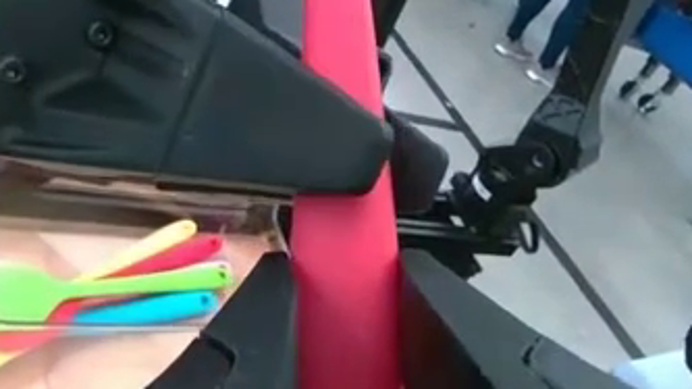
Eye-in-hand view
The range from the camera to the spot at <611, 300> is 2.351 metres.
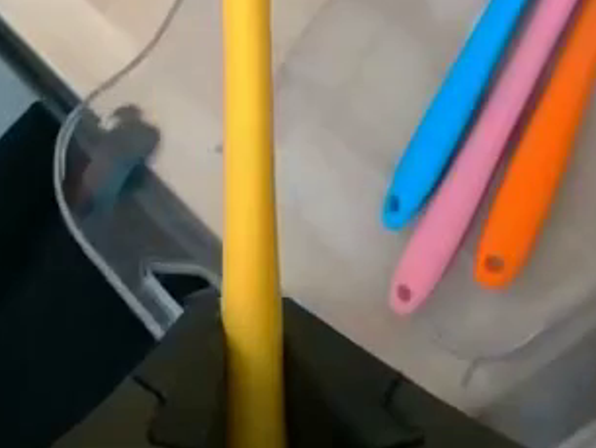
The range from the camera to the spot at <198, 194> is 0.310 metres.
